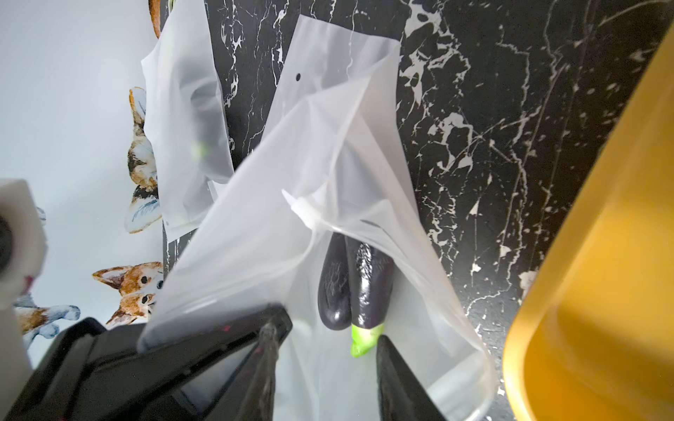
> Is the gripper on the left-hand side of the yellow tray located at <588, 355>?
Yep
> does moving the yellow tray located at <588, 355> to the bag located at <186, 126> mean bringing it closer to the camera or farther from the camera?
Farther
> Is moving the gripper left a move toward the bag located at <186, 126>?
Yep
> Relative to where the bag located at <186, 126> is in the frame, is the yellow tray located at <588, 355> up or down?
Down
